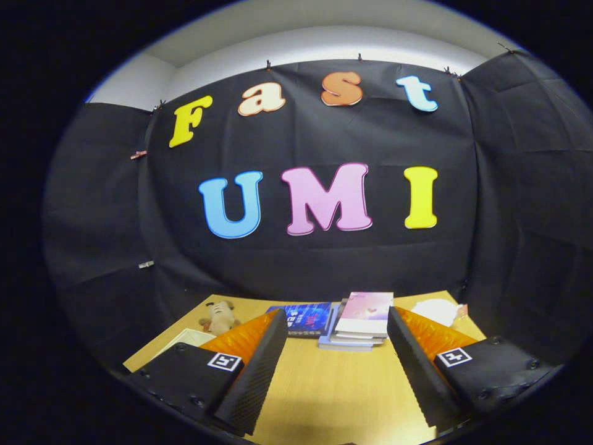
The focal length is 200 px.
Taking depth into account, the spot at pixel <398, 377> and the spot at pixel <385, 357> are 3.6 inches apart.
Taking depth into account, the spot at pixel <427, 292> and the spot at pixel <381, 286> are 10.2 inches apart.
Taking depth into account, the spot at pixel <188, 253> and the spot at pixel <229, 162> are 23.7 inches apart.
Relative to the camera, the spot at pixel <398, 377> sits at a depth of 11.9 inches.
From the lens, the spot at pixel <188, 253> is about 40.3 inches away.
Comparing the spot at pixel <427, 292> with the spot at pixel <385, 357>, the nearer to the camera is the spot at pixel <385, 357>.
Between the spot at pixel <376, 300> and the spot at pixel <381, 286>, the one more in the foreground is the spot at pixel <376, 300>.
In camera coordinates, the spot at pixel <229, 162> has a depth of 35.5 inches.
